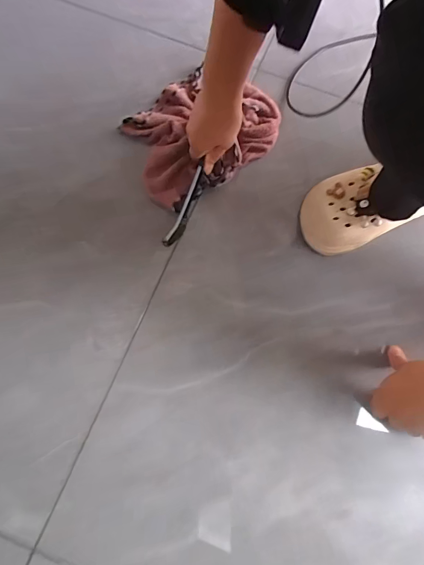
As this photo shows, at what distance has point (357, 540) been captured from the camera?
15.39 inches

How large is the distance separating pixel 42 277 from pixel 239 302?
0.911 ft

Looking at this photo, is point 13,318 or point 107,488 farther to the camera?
point 13,318

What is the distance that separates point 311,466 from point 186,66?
0.637m

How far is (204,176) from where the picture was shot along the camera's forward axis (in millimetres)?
483

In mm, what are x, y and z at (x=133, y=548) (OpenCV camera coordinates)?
(-91, 308, 386)

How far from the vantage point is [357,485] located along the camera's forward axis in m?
0.407

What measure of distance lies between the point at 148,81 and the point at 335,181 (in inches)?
13.97

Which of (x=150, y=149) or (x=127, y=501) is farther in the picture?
(x=150, y=149)

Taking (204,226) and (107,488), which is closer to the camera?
(107,488)

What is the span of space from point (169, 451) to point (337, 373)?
23.5 centimetres

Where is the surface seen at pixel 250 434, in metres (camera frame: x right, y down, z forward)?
(0.049, 0.191, 0.420)

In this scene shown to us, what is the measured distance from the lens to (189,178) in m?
0.495

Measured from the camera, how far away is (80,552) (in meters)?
0.386

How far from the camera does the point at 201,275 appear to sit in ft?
1.553

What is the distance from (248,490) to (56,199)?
47.5 cm

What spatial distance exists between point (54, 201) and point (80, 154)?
0.085 metres

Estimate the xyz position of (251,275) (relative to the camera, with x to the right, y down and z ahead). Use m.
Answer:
(0.056, -0.010, 0.471)

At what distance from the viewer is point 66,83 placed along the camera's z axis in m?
0.533

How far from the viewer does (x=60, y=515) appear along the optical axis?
1.298ft

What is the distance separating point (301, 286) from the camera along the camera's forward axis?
46.4 centimetres
